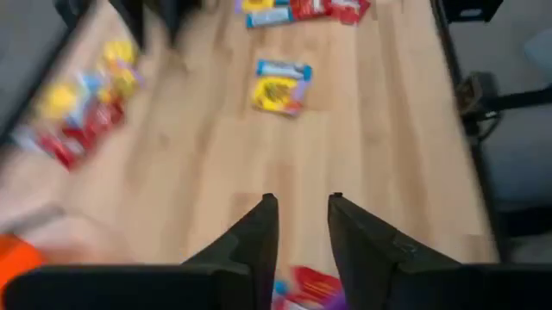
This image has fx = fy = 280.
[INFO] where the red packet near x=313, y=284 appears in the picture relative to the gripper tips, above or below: Below.
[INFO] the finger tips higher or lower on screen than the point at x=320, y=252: Higher.
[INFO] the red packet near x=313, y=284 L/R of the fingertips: Right.
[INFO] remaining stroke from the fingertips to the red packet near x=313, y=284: 15.4 cm.
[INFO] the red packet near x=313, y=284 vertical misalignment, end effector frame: Down by 19.1 cm.
